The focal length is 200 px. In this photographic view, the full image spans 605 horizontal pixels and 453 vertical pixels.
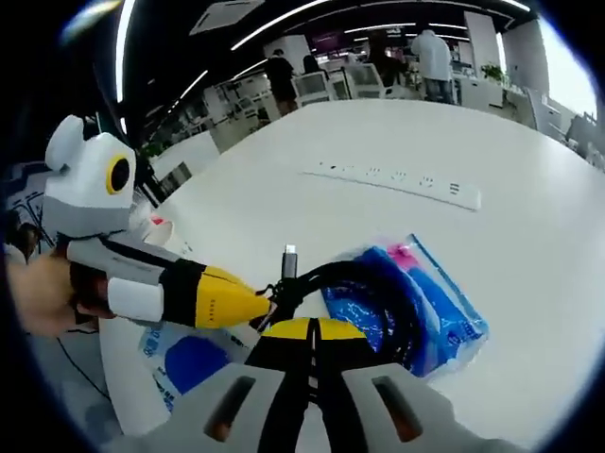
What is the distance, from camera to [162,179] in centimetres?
152.2

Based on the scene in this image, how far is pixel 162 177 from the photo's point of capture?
152.0 cm

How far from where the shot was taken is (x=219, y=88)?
147.48 inches

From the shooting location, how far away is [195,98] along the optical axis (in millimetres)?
3608

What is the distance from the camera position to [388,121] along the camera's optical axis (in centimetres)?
44.1

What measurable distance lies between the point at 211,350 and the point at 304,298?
107mm

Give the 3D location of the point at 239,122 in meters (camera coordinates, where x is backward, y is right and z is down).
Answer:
(-4.153, -1.752, -2.646)

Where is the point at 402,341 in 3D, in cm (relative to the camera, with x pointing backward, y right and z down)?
(-12.2, 6.8, 8.3)

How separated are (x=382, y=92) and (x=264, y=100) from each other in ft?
8.789

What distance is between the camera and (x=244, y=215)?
11.91 inches

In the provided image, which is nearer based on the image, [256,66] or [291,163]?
[291,163]

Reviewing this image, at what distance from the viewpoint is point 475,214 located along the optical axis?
0.587 ft

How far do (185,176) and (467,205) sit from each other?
6.939 feet

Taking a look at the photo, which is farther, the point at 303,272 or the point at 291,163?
the point at 291,163

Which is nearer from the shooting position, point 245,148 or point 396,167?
point 396,167

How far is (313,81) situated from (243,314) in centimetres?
272.7

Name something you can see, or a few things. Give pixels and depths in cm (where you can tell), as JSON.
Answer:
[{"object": "USB plug", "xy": [289, 255], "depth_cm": 14.0}, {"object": "white table", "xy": [529, 189]}, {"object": "blue packet", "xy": [440, 307], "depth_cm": 12.9}, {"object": "white power strip", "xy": [397, 179], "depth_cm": 26.0}, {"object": "coiled black cable", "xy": [371, 288]}]

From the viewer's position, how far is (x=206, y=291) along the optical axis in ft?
0.301
